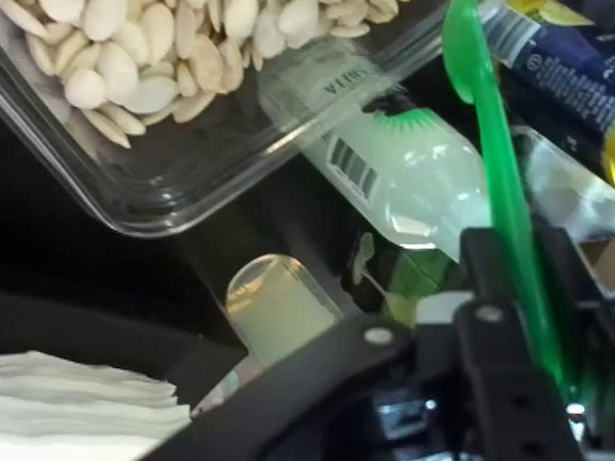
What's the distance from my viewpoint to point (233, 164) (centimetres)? 28.1 cm
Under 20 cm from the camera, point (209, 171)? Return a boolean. false
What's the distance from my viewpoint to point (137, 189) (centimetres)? 26.3 cm
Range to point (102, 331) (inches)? 12.8 in
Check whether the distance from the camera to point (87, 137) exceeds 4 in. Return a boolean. true
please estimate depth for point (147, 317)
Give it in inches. 13.5 in
